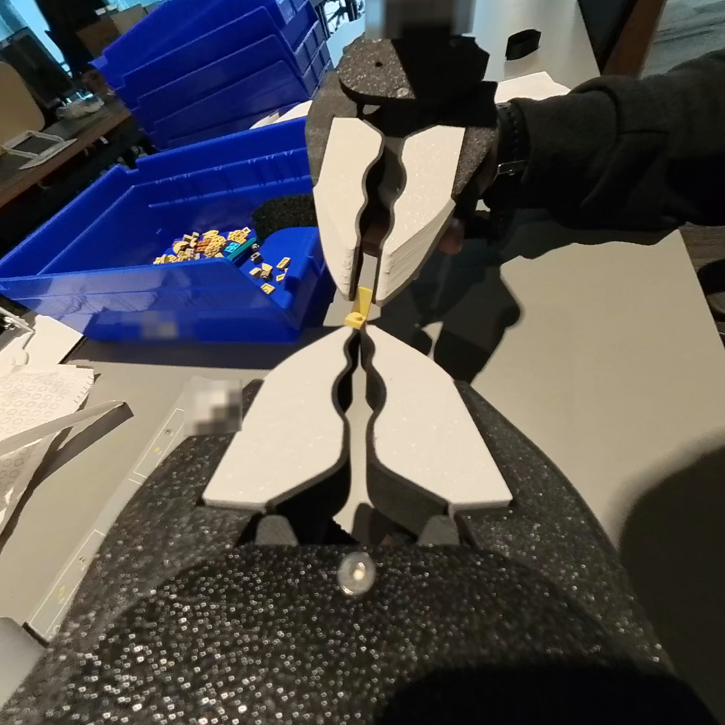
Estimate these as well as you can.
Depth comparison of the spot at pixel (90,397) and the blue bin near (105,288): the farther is the spot at pixel (90,397).
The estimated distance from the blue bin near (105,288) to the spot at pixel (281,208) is 16.4 centimeters.
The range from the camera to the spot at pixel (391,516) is 7.5 centimeters.
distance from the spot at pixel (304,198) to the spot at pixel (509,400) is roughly 17.9 centimeters
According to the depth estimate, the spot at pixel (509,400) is 20.5 centimeters from the camera.
